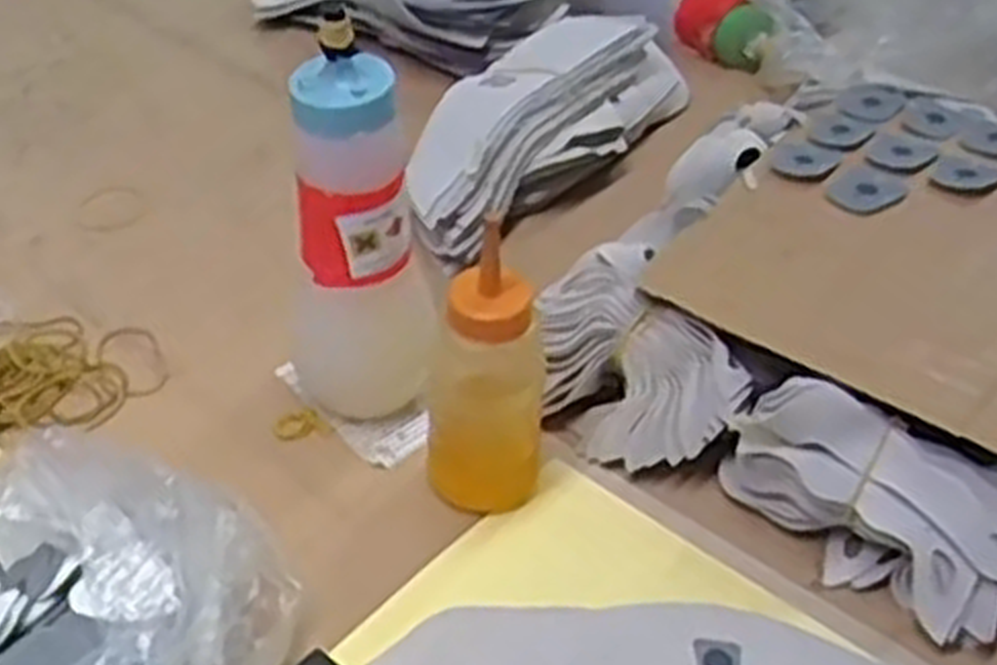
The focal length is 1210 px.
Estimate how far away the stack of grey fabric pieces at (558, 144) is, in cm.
74.5
